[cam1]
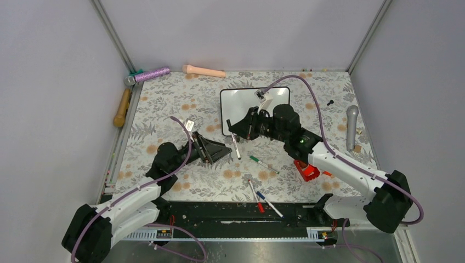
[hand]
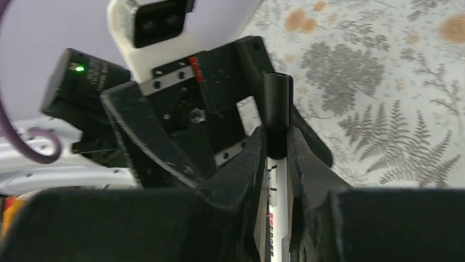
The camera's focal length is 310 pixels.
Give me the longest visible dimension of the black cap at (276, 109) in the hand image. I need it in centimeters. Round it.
roughly 4 cm
